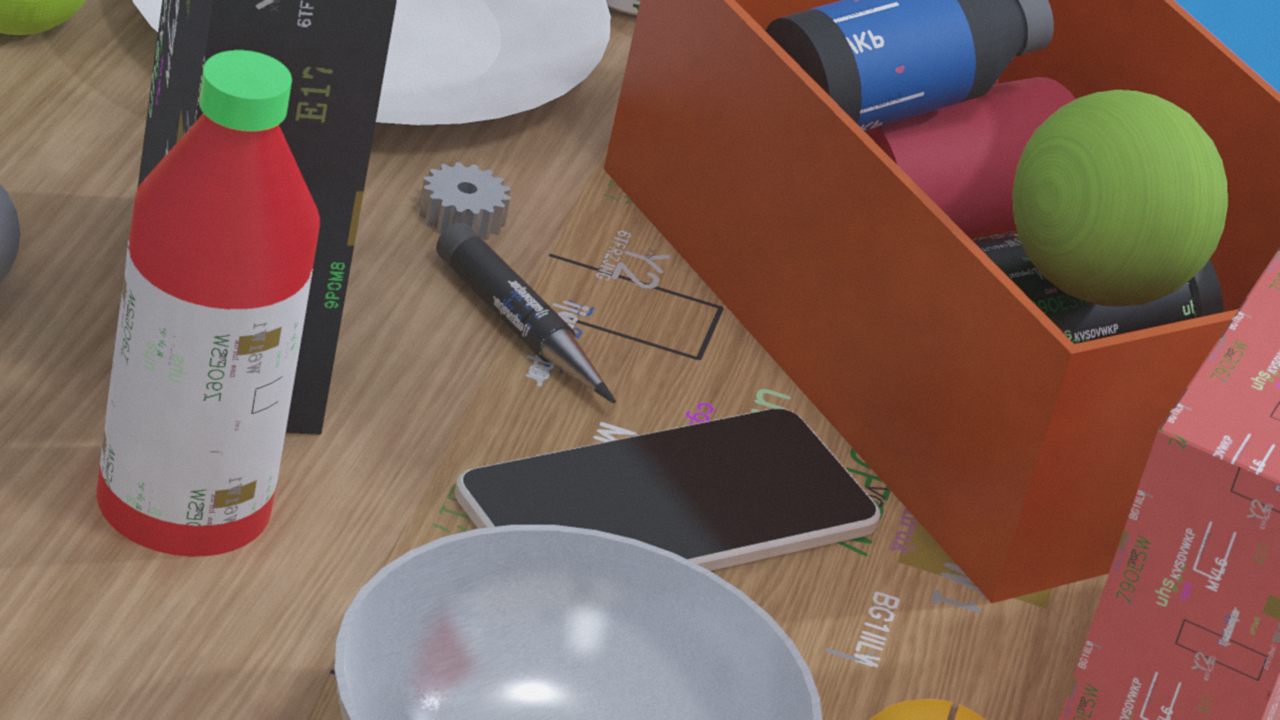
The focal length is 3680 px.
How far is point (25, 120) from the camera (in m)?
1.543
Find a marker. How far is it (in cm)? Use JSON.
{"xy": [517, 304], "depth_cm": 147.6}
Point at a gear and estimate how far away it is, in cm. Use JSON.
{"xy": [464, 199], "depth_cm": 153.2}
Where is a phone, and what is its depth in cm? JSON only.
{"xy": [686, 490], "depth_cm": 141.0}
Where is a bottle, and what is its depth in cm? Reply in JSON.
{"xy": [910, 51], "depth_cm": 150.0}
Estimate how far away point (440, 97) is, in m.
1.606
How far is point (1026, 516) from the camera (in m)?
1.381
